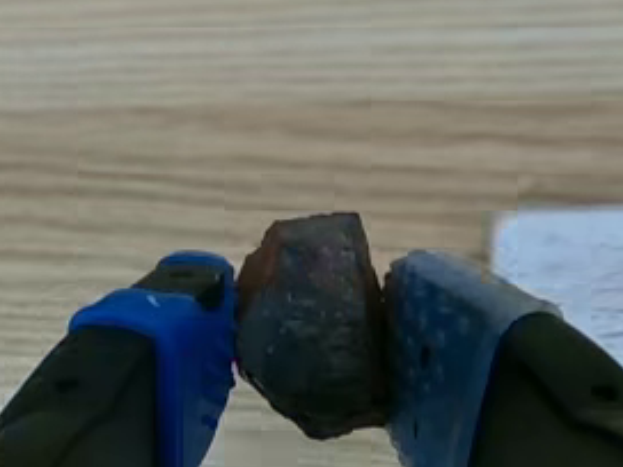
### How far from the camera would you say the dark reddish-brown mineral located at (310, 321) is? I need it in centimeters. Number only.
13.1

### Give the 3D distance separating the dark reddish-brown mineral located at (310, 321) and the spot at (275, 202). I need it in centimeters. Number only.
8.2

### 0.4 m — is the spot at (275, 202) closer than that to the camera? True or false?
True

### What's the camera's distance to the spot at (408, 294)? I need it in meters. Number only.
0.131

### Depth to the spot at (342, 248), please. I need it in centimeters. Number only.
13.4

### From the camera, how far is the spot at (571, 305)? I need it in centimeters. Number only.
18.0

